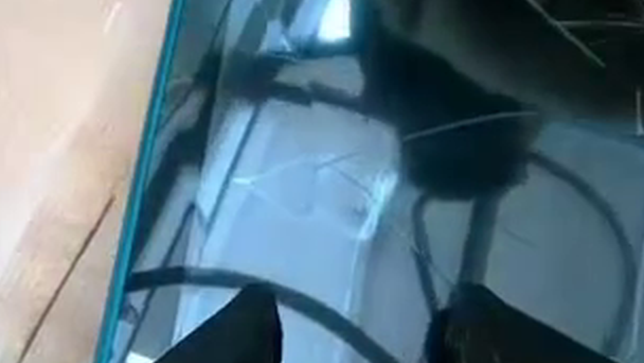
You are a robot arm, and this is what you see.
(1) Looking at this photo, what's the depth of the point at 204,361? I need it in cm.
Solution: 7.6 cm
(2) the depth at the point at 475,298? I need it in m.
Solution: 0.103 m
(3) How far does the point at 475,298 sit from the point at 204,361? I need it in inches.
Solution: 1.8 in
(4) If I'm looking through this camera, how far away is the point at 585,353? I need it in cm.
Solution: 8.0 cm
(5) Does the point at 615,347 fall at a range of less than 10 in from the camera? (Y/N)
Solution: Y
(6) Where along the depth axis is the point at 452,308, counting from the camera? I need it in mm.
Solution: 111 mm
